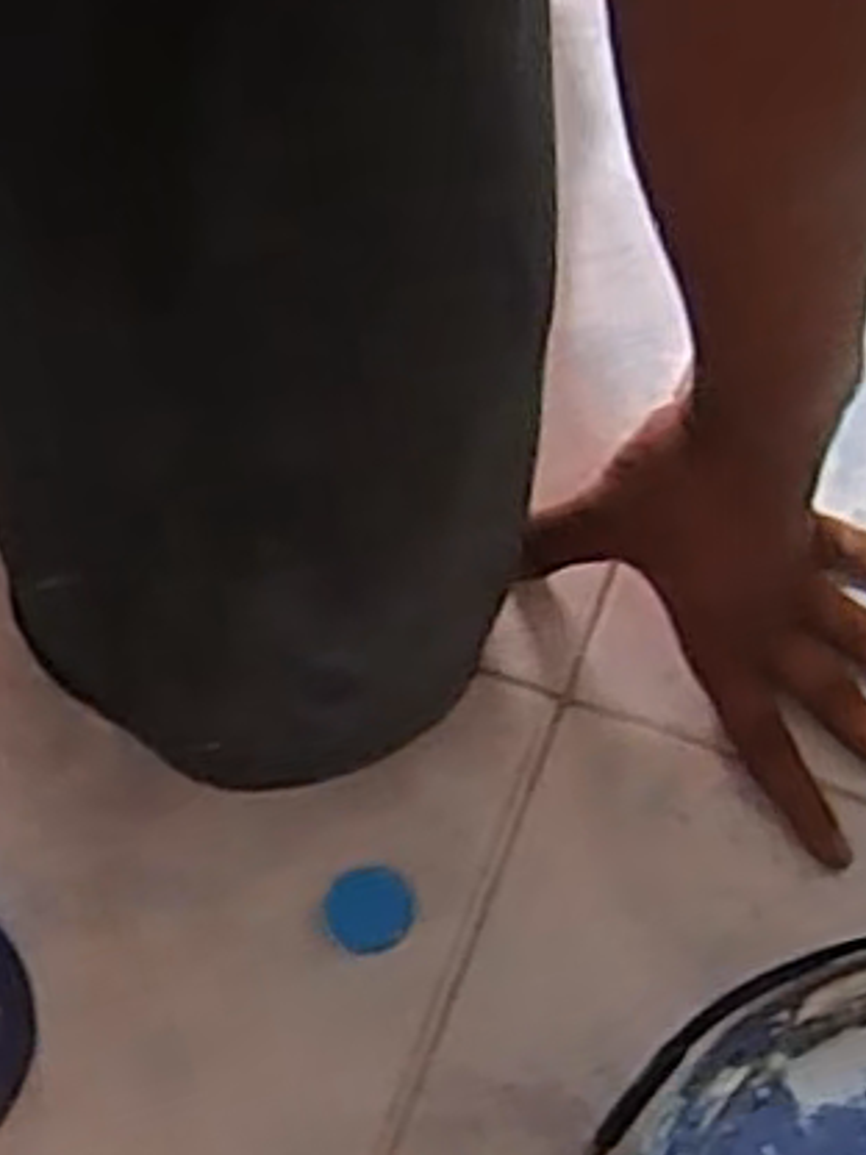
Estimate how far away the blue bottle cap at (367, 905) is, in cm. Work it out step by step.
Edges: (316, 911), (419, 911)
Real span ≈ 3.8 cm
Apparent span = 419 - 316 = 103 px
Focal length ≈ 1620 px
Depth = focal length × real span / apparent span = 1620 × 3.8 / 103 = 59.8 cm
